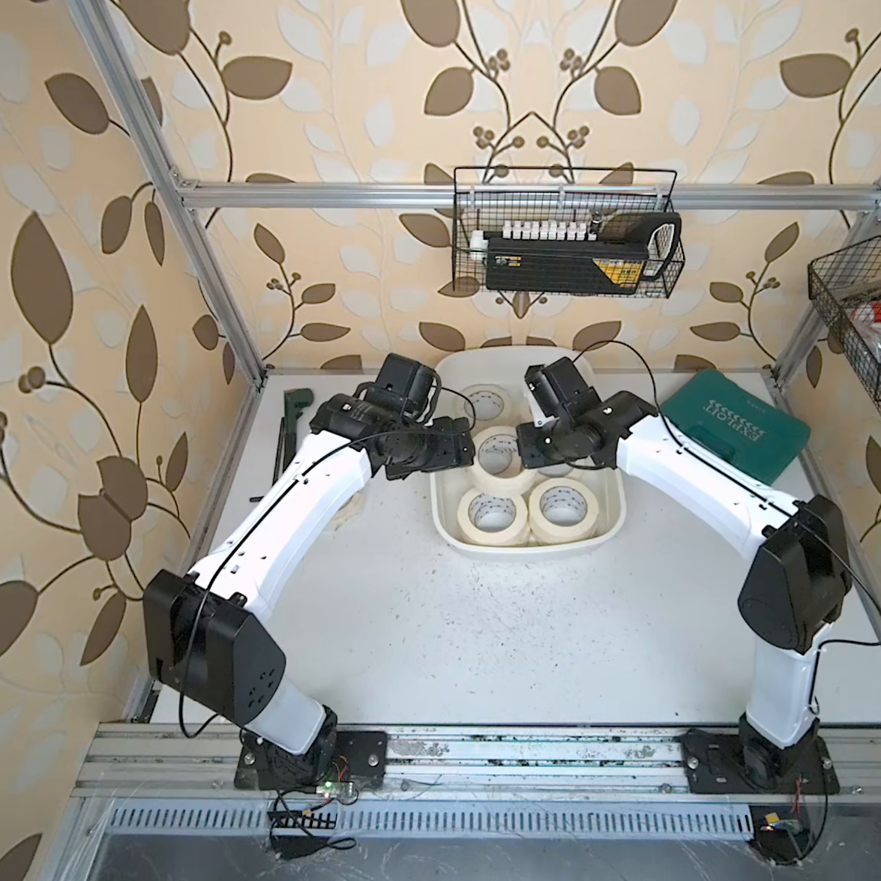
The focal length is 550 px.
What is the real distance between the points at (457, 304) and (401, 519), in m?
0.449
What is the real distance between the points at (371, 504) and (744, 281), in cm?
84.6
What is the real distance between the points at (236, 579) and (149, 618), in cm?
7.1
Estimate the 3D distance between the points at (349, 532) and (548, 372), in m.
0.509
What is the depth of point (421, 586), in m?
0.921
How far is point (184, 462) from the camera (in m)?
1.008
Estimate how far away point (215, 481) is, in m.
1.113
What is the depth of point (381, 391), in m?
0.620
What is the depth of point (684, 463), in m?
0.572
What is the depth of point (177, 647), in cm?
46.1
